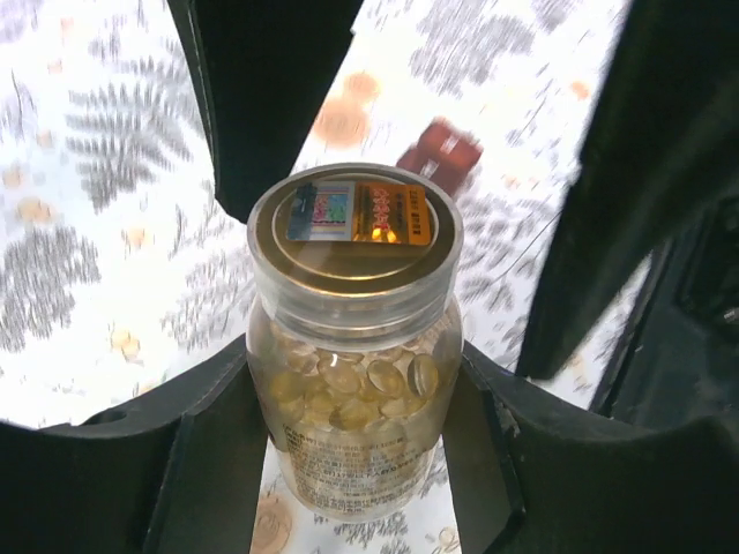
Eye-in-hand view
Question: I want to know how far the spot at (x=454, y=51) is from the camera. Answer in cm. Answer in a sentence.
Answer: Looking through the camera, the spot at (x=454, y=51) is about 37 cm away.

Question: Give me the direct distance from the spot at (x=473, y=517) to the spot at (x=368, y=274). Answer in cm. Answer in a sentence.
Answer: The actual distance between the spot at (x=473, y=517) and the spot at (x=368, y=274) is close to 6 cm.

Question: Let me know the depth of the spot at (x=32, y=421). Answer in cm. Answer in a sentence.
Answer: The distance from the camera to the spot at (x=32, y=421) is 21 cm.

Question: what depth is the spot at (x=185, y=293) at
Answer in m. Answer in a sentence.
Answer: From the lens, the spot at (x=185, y=293) is about 0.25 m away.

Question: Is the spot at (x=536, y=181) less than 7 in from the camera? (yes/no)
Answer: no

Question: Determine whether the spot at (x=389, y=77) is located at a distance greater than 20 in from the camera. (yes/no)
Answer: no

